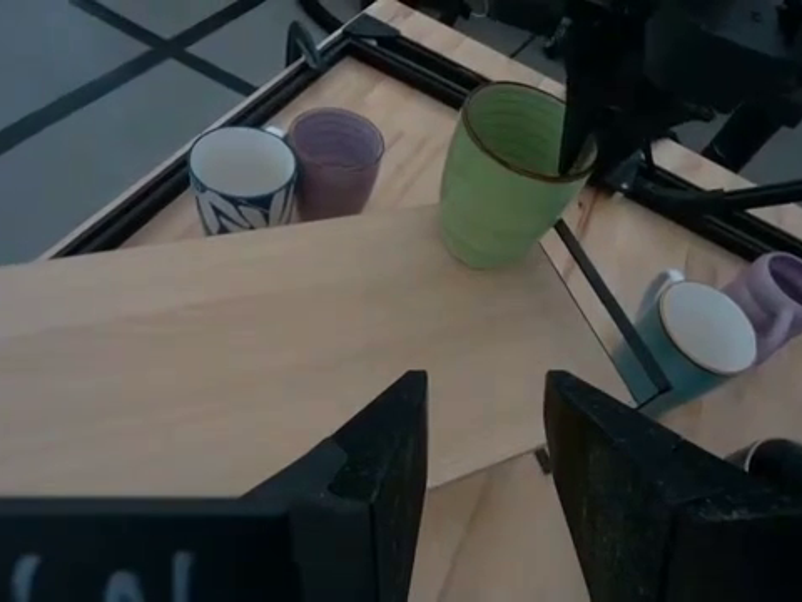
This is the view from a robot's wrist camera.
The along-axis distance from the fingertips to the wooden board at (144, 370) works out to 16.0 centimeters.
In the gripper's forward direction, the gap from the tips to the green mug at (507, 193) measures 22.1 centimeters.
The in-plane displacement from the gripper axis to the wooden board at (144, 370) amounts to 17.2 centimeters left and 7.5 centimeters down.
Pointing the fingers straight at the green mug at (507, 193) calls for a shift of 2.4 centimeters right and 1.0 centimeters up.
